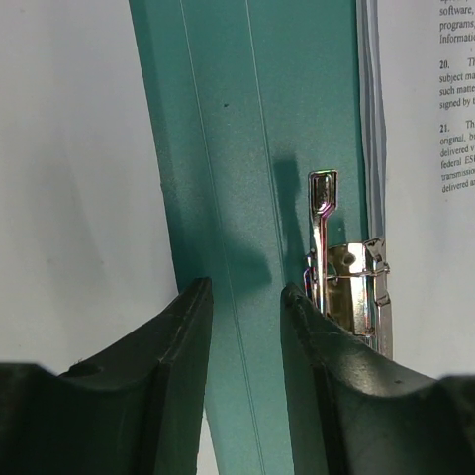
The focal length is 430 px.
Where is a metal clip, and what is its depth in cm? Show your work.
Location: (347, 269)
Edge pixels: (306, 267), (386, 263)
Size in pixels = √((386 − 306)² + (267 − 263)²) = 80 px
Physical size ≈ 2.9 cm
Depth = focal length × physical size ÷ size in pixels = 430 × 2.9 ÷ 80 = 15.6 cm
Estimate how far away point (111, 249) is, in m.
0.14
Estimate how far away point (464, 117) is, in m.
0.16
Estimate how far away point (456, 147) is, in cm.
16.3
